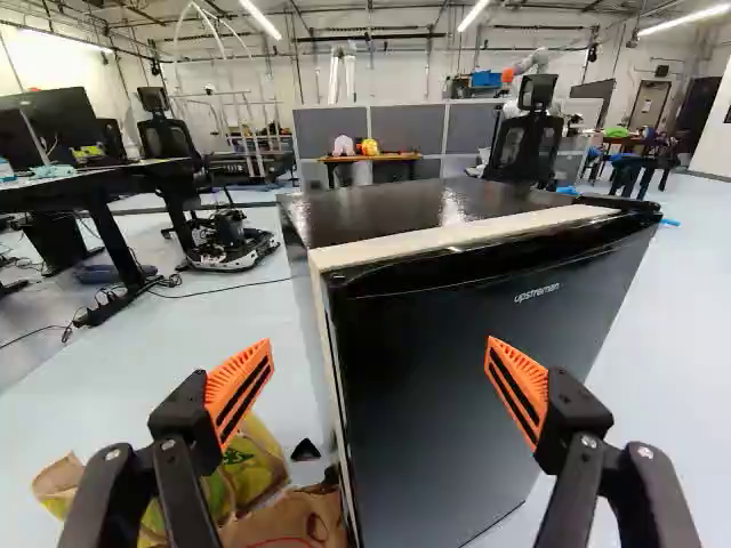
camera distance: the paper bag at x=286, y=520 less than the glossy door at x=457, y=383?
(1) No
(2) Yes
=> 1
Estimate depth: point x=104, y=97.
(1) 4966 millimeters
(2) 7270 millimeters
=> 1
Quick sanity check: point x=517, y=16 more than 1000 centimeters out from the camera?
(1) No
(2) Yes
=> 1
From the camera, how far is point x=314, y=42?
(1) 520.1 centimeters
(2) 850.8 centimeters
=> 1
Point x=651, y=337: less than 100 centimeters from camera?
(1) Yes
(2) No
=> 2
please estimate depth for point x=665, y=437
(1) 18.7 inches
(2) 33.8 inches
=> 2
